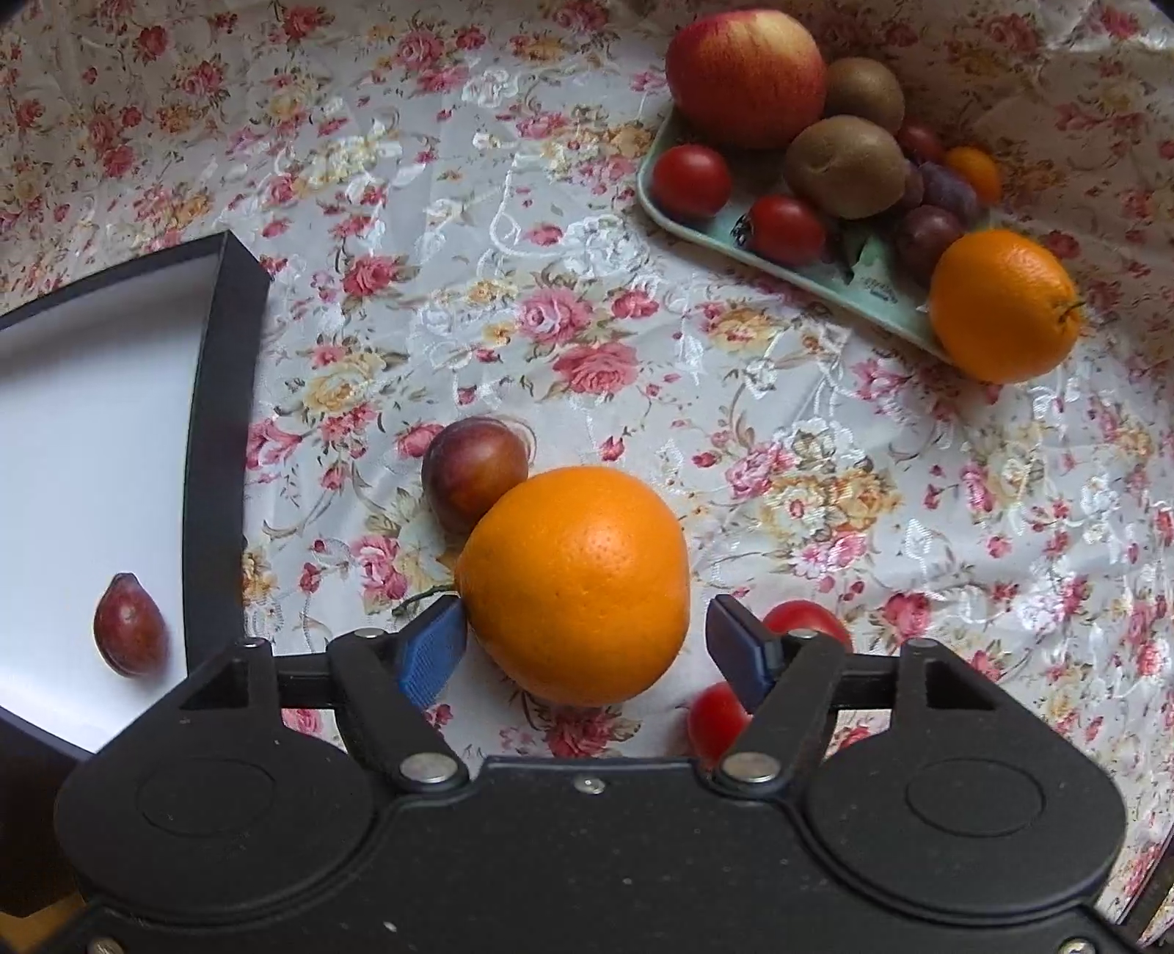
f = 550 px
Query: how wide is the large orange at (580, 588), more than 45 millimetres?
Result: Yes.
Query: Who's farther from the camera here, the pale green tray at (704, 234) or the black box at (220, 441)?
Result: The pale green tray.
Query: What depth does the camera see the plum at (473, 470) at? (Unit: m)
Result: ~0.167 metres.
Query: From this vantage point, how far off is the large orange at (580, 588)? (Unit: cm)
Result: ~12.7 centimetres.
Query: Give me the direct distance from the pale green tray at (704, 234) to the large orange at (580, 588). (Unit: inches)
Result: ~6.5 inches.
